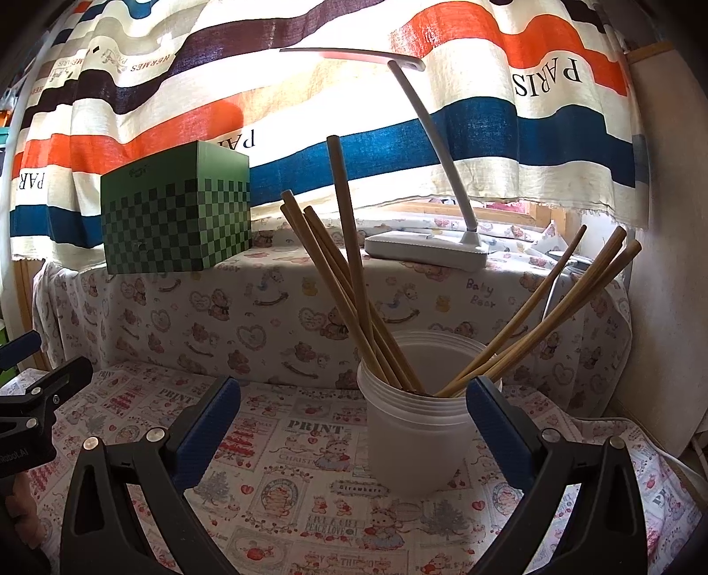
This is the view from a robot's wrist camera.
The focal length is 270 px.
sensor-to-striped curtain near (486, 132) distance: 0.20 metres
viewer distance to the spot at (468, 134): 0.22 metres
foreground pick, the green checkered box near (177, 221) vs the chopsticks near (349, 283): the chopsticks
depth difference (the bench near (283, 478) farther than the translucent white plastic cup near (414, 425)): 0.04 metres
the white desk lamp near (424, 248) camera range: 0.25 metres
